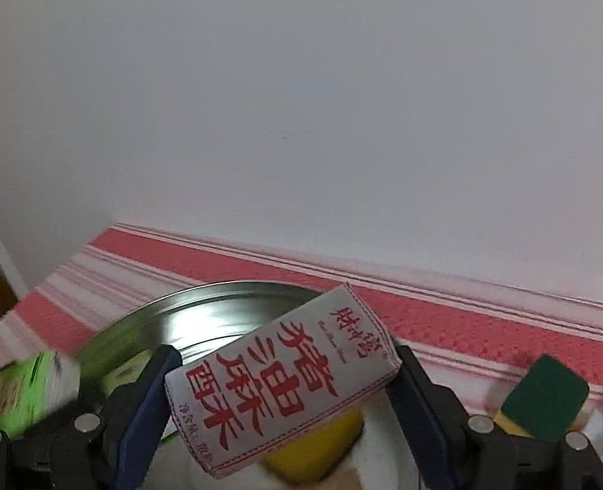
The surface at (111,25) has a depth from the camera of 0.332 m.
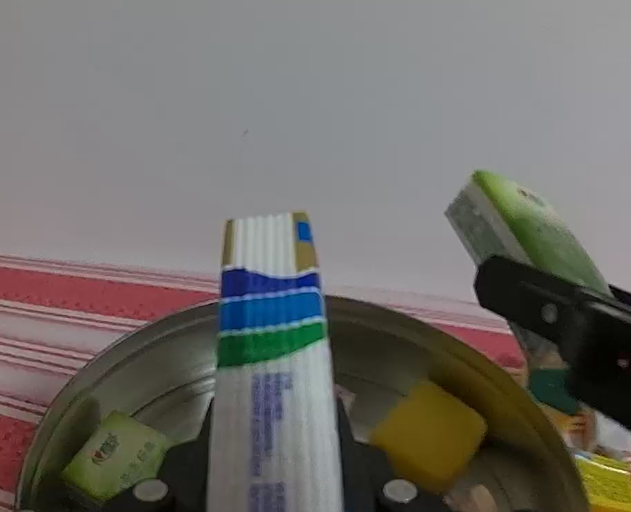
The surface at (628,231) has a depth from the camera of 0.378 m.
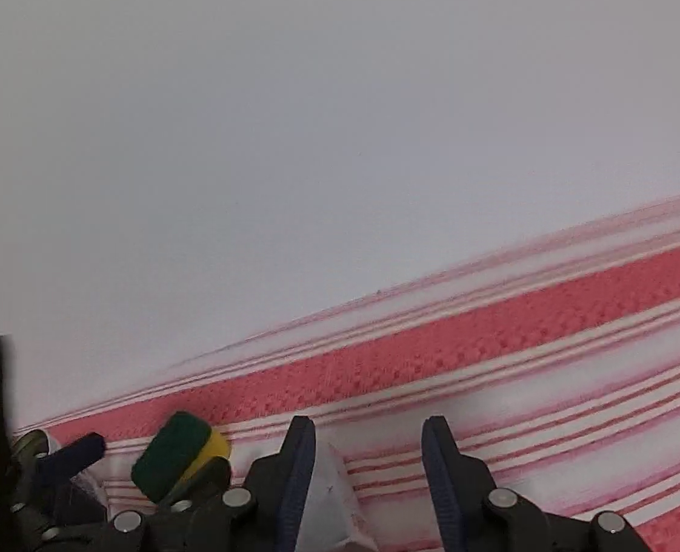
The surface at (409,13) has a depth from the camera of 0.232 m.
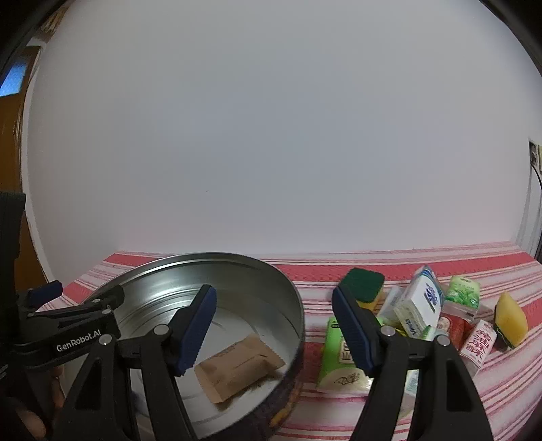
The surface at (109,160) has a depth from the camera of 0.404 m.
